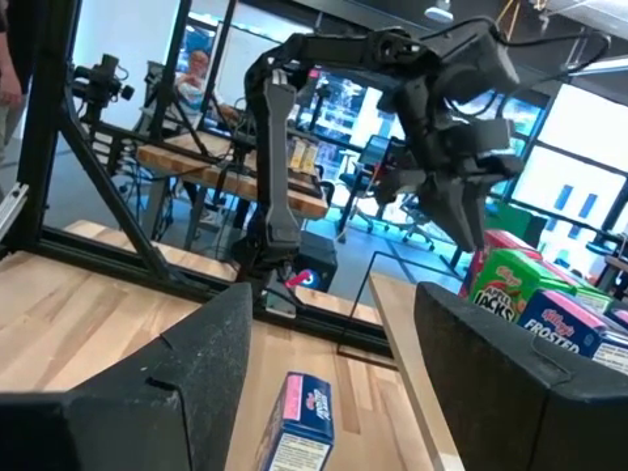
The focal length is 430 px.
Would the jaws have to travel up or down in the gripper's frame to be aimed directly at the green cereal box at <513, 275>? down
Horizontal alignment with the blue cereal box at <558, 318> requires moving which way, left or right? right
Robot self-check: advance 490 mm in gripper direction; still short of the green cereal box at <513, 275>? no
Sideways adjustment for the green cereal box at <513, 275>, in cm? right 19.9 cm
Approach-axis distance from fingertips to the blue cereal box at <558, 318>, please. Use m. 0.175 m
